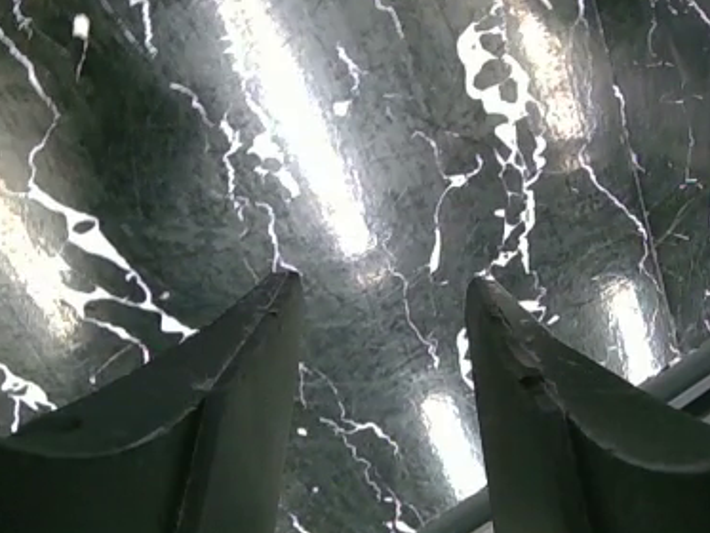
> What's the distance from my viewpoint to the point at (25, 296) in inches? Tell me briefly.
Estimated at 10.0 in.
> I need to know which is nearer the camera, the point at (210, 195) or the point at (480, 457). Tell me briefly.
Looks like the point at (210, 195).
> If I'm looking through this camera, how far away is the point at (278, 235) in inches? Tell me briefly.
Maybe 10.9 in.
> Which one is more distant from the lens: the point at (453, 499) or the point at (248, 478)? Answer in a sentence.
That's the point at (453, 499).
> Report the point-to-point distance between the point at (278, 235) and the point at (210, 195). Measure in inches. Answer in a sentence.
The distance is about 1.2 in.
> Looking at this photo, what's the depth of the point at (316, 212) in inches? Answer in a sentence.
I'd estimate 10.9 in.
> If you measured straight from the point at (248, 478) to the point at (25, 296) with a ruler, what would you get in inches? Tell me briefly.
roughly 6.9 in
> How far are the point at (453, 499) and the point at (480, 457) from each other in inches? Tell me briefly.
Best guess: 0.9 in.
